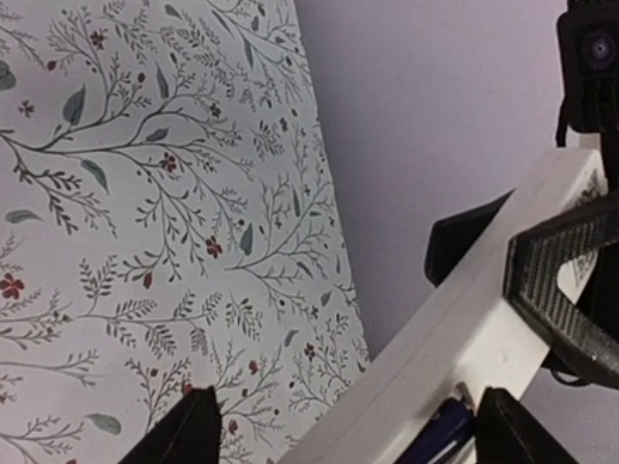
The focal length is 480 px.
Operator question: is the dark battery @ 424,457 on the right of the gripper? yes
